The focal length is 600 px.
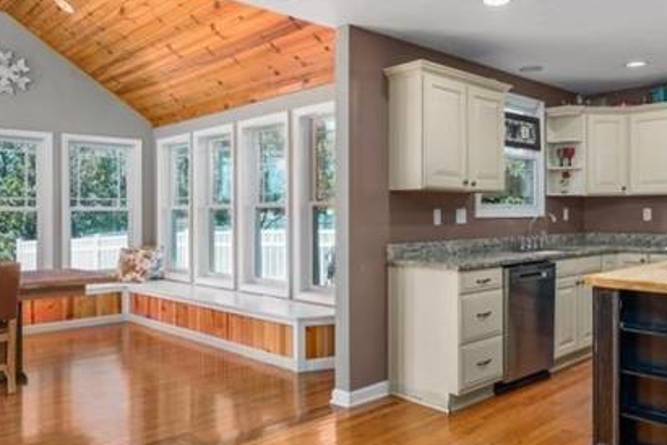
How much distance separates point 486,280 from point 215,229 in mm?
4052

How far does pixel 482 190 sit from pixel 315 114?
192 centimetres

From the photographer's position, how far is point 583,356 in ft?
15.4

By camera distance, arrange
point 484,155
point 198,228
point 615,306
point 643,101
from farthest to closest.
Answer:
point 198,228 → point 643,101 → point 484,155 → point 615,306

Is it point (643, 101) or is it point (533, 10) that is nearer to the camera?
point (533, 10)

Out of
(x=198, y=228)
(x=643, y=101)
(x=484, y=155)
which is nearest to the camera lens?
(x=484, y=155)

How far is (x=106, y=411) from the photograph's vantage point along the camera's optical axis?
4.06m

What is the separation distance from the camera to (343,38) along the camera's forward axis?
394 centimetres

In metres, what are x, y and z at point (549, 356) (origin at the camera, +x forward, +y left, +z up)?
(4.29, -1.63, -1.00)

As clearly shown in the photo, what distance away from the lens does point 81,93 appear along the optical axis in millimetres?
7258

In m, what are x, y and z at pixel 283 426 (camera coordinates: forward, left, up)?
(3.65, 0.27, -1.21)

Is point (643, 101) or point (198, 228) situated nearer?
point (643, 101)

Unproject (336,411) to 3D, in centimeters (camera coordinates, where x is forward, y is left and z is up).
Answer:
(385, -4, -120)

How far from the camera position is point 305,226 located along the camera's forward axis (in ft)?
18.9

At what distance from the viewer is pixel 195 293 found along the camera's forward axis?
651 centimetres

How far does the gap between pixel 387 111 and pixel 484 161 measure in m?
0.86

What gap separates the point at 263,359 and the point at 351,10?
302 centimetres

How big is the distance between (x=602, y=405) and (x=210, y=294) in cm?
443

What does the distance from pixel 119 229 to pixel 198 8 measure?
11.8ft

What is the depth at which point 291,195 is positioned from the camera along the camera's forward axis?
5.74m

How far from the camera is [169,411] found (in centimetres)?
402

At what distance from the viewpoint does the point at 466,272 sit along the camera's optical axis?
372cm

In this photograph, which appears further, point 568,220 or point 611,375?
point 568,220
